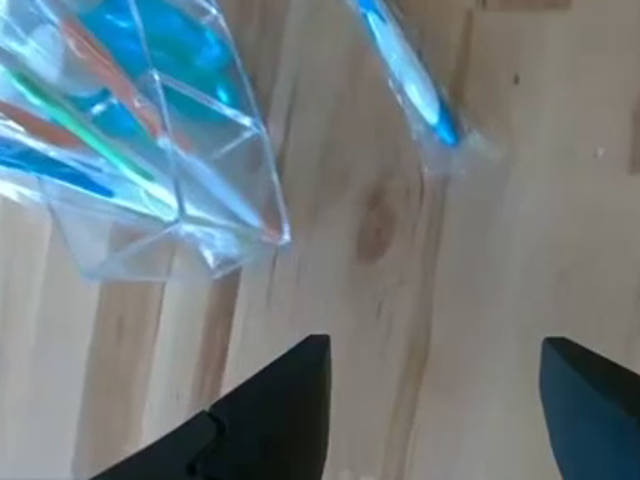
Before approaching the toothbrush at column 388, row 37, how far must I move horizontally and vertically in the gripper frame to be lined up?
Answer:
left 0.6 centimetres, up 6.3 centimetres
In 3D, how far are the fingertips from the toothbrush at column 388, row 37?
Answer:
19.5 centimetres
